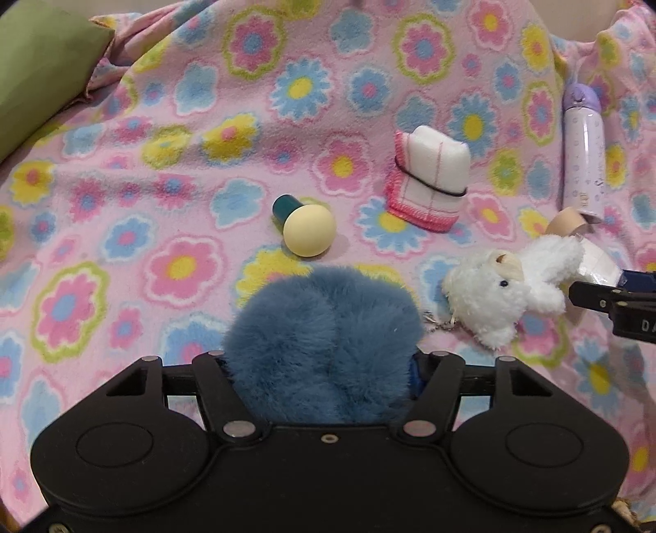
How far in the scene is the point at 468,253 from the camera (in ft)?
0.80

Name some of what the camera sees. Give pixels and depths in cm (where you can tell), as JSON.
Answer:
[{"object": "white plush toy", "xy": [504, 287], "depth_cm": 16.3}, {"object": "green pillow", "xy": [41, 62]}, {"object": "blue fluffy ball", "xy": [324, 329], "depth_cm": 10.5}, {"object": "rolled white-and-pink cloth", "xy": [427, 176], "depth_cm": 23.2}, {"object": "flowered blanket", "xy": [163, 164], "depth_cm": 24.6}]

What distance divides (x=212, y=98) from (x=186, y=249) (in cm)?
17.4

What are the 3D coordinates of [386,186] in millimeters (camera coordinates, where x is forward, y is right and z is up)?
(278, 52, 76)

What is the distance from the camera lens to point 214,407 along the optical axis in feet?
0.22

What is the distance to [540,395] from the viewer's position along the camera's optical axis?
0.07 m

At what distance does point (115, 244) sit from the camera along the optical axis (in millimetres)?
195

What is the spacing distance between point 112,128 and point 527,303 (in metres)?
0.39

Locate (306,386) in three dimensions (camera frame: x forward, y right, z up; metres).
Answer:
(0.096, -0.008, -0.039)

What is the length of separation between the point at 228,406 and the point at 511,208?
33.8cm

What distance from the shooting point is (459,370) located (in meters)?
0.09

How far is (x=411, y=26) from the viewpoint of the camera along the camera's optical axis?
234 millimetres

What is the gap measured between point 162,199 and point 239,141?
91mm

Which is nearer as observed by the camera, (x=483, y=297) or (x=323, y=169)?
(x=483, y=297)

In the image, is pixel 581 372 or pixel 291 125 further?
pixel 291 125

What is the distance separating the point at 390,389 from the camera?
0.10m

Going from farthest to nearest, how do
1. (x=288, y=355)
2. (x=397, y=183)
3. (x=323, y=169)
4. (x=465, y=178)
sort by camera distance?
1. (x=323, y=169)
2. (x=397, y=183)
3. (x=465, y=178)
4. (x=288, y=355)

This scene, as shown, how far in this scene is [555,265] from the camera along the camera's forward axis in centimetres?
16.6
